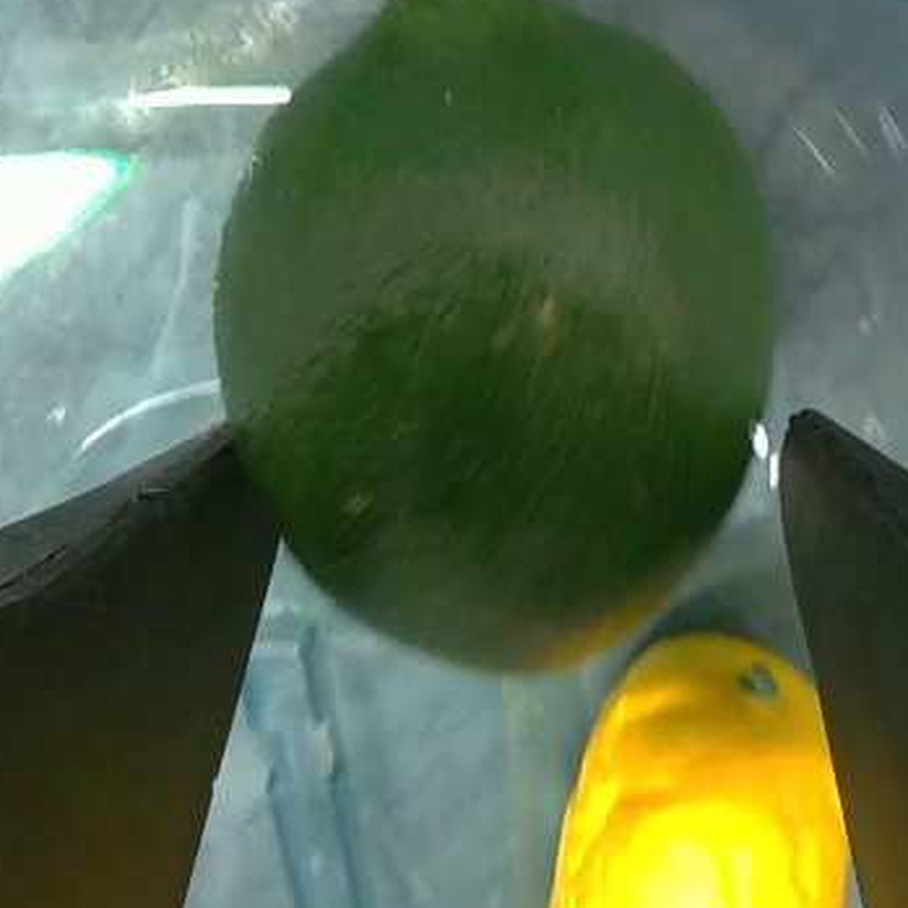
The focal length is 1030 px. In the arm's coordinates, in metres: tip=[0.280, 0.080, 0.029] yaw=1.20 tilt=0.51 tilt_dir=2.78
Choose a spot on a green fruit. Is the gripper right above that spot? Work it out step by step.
Green fruit: pixel (493, 303)
Where the gripper would land: (527, 436)
Gap right in the image ~ -0.002 m
Gap up in the image ~ 0.033 m
Image right, in the arm's axes = (cos(yaw), sin(yaw)) = (cos(1.20), sin(1.20)) = (0.362, 0.932)
Image up, in the arm's axes = (-sin(yaw), cos(yaw)) = (-0.932, 0.362)
Move = gap right * image right + gap up * image up = -0.002 * (0.362, 0.932) + 0.033 * (-0.932, 0.362) = (-0.031, 0.010) m
Goal = tip + move = (0.280, 0.080) + (-0.031, 0.010) = (0.249, 0.090) m
Distance to move = sqrt((-0.031)**2 + 0.010**2) = 0.033 m
Lined up (within 0.02 m)? 0.033 >= 0.02, so no
